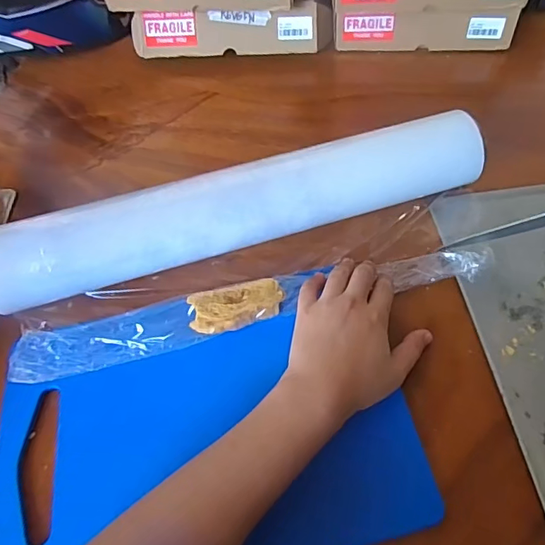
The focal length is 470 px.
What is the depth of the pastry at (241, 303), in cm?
44.1
